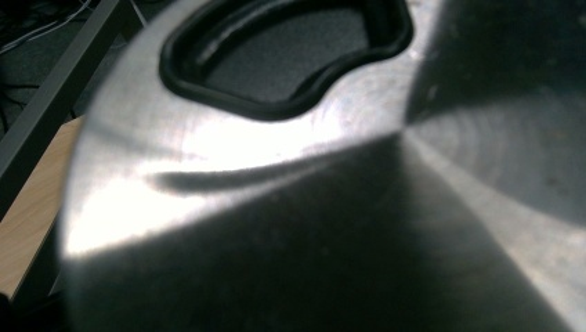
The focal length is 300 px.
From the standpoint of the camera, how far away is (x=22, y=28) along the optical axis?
161.0 cm

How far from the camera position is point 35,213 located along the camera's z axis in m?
0.40
